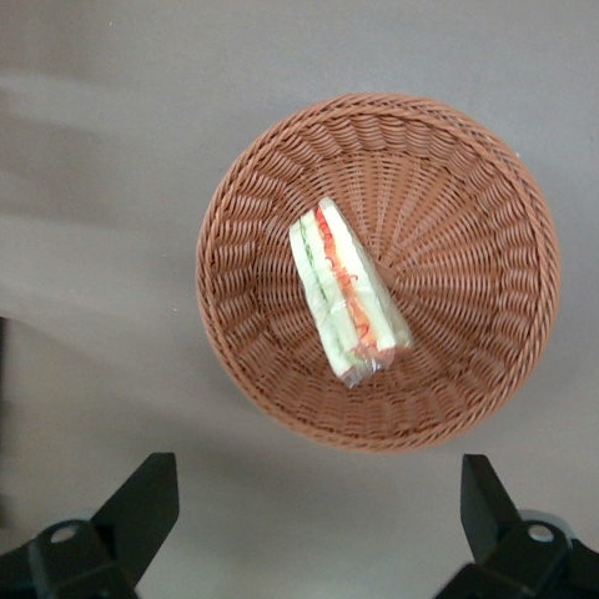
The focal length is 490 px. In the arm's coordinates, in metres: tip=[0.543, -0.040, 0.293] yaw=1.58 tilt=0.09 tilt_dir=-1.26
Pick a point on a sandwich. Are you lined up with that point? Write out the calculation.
Sandwich: pixel (346, 293)
Going straight down, the gripper lands at: (359, 336)
Error right in the image ≈ -0.012 m
Error up in the image ≈ 0.025 m
Image right, in the arm's axes = (cos(yaw), sin(yaw)) = (cos(1.58), sin(1.58)) = (-0.009, 1.000)
Image up, in the arm's axes = (-sin(yaw), cos(yaw)) = (-1.000, -0.009)
Move = error right × image right + error up × image up = -0.012 × (-0.009, 1.000) + 0.025 × (-1.000, -0.009) = (-0.025, -0.012) m
Goal = tip + move = (0.543, -0.040) + (-0.025, -0.012) = (0.518, -0.052) m
Distance to move = √((-0.025)² + (-0.012)²) = 0.028 m
Lined up (within 0.02 m)? 0.028 ≥ 0.02, so no
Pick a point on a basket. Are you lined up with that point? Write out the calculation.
Basket: pixel (493, 225)
Going straight down, the gripper lands at: (359, 336)
Error right in the image ≈ 0.106 m
Error up in the image ≈ 0.069 m
Image right, in the arm's axes = (cos(yaw), sin(yaw)) = (cos(1.58), sin(1.58)) = (-0.009, 1.000)
Image up, in the arm's axes = (-sin(yaw), cos(yaw)) = (-1.000, -0.009)
Move = error right × image right + error up × image up = 0.106 × (-0.009, 1.000) + 0.069 × (-1.000, -0.009) = (-0.070, 0.105) m
Goal = tip + move = (0.543, -0.040) + (-0.070, 0.105) = (0.473, 0.065) m
Distance to move = √((-0.070)² + 0.105²) = 0.126 m
Lined up (within 0.02 m)? 0.126 ≥ 0.02, so no
